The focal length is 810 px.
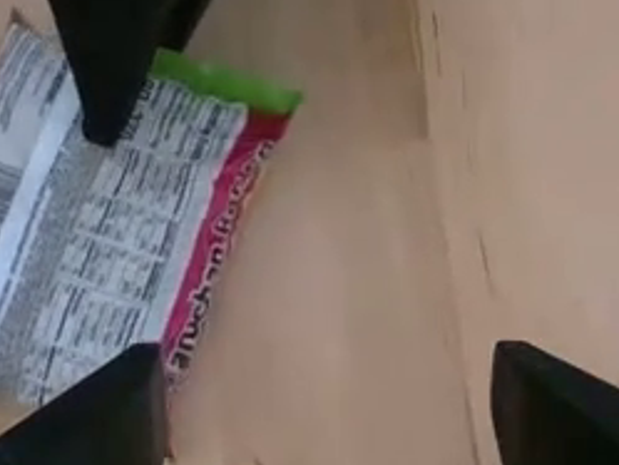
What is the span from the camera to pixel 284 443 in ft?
0.959

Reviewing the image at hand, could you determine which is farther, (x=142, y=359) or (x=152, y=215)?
(x=152, y=215)

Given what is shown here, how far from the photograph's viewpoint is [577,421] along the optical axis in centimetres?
8.4

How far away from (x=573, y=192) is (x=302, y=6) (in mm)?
128

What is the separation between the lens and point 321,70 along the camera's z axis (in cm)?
31.8

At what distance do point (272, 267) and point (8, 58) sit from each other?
0.121 m

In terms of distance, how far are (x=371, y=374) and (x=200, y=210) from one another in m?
0.090

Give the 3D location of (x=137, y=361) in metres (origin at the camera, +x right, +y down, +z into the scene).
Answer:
(-0.021, 0.016, 0.098)

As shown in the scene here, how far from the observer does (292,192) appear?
1.013 ft

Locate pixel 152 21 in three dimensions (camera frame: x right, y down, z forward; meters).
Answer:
(-0.047, -0.063, 0.238)

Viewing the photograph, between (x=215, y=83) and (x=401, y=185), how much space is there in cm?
8.3

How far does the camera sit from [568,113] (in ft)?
1.054

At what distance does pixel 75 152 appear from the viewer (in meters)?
0.266

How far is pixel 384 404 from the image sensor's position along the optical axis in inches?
11.70

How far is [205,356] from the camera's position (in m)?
0.296

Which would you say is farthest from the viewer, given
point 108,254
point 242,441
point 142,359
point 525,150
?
point 525,150

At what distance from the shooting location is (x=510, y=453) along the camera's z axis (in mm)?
102

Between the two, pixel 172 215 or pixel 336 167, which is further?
pixel 336 167

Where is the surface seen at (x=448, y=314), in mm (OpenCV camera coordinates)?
(51, 31, 305)

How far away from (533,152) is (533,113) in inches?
0.63

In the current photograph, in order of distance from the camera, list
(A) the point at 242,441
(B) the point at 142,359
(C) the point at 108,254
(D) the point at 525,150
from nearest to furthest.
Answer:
1. (B) the point at 142,359
2. (C) the point at 108,254
3. (A) the point at 242,441
4. (D) the point at 525,150

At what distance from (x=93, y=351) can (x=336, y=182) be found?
111 millimetres
